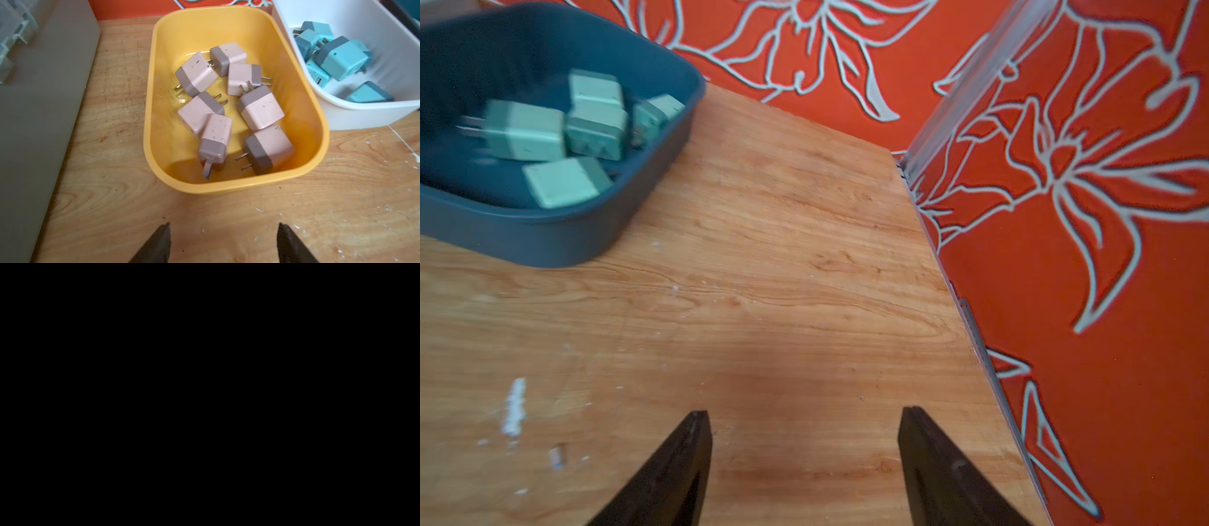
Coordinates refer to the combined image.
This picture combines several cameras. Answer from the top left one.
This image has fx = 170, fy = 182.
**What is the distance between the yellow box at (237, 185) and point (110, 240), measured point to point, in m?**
0.139

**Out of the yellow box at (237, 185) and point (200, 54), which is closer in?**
yellow box at (237, 185)

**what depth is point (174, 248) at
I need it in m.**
0.166

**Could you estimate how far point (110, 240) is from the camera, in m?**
0.173

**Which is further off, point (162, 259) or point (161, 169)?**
point (161, 169)

